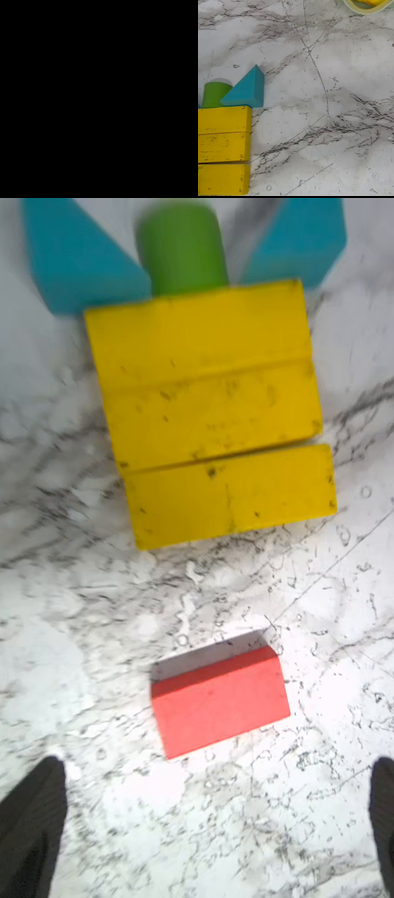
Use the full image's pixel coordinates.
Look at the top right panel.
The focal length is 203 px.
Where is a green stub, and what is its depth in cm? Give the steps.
Pixel: (215, 95)
Edge pixels: (215, 107), (219, 81)
Size in the image = sqrt((219 - 215)**2 + (107 - 81)**2) = 26 px
True size ~ 3.1 cm
Distance = focal length * true size / size in the image = 203 * 3.1 / 26 = 24.2 cm
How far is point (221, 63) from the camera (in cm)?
28.1
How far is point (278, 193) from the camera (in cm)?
22.5
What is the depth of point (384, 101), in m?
0.244
